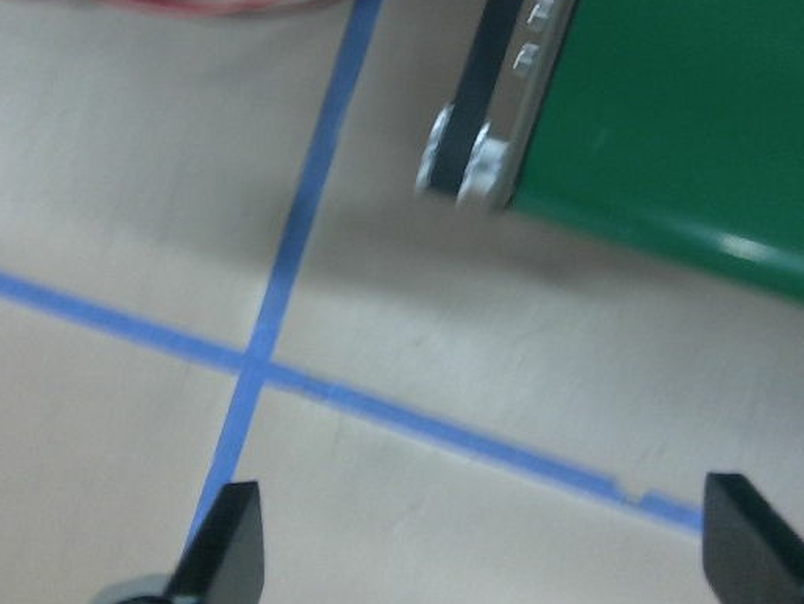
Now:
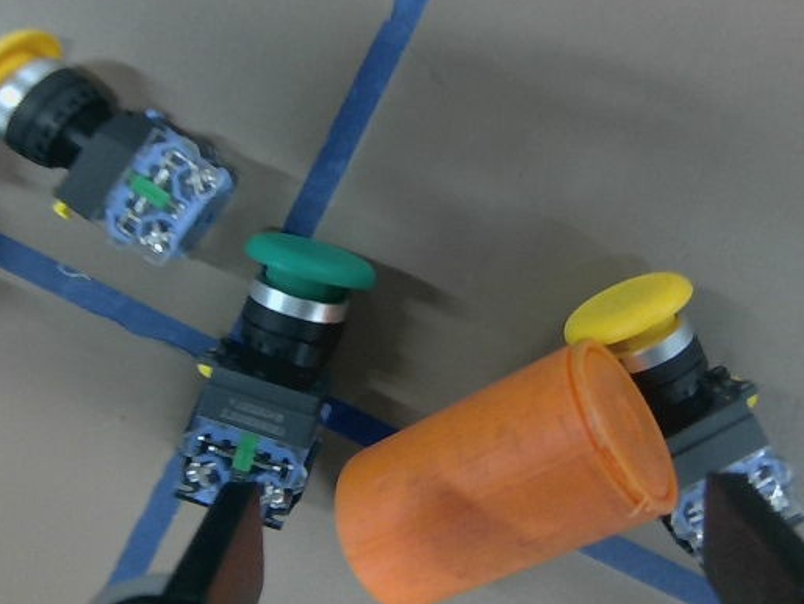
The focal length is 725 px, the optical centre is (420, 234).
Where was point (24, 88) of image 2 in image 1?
out of view
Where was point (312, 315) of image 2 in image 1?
out of view
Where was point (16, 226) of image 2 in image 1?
out of view
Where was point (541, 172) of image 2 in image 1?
out of view
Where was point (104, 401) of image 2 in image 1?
out of view
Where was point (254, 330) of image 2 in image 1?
out of view
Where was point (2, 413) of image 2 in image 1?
out of view
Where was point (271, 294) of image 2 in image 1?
out of view
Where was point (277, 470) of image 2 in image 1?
out of view
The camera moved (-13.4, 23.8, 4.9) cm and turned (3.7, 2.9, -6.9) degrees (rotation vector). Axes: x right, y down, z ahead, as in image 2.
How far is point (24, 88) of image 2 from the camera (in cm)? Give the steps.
In image 1: out of view, so can't triangulate
Depth by eye ~ 20.0 cm
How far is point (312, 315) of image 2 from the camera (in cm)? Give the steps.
In image 1: out of view, so can't triangulate
Depth by eye ~ 20.1 cm
